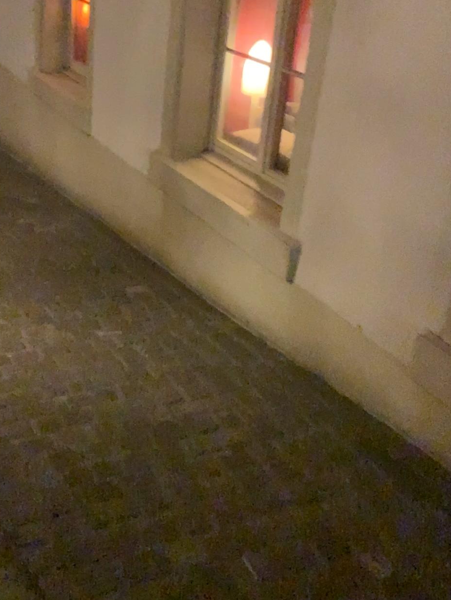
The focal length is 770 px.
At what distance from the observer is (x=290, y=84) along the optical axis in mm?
3214

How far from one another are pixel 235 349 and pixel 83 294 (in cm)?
86

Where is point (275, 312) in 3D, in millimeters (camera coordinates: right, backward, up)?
(194, -3016, -49)

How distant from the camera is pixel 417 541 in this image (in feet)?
6.45

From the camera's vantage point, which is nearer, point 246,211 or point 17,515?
point 17,515

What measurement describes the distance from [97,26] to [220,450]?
2.98 meters

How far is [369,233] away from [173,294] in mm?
1284

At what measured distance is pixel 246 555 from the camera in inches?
74.5

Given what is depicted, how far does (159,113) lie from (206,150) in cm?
29

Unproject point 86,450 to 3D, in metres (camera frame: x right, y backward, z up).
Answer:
(-0.41, -2.31, -0.45)

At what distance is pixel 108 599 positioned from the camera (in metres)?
1.75

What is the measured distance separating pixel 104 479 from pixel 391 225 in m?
1.14

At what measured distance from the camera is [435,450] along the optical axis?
7.64ft

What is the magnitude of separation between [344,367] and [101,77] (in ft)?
8.50

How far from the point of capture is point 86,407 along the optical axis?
2558 millimetres

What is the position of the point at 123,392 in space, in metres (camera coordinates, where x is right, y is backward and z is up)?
(-0.35, -2.66, -0.32)

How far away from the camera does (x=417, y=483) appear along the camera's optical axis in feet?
7.23

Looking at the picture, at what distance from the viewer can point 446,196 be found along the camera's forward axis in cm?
218

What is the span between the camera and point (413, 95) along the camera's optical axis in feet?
7.35
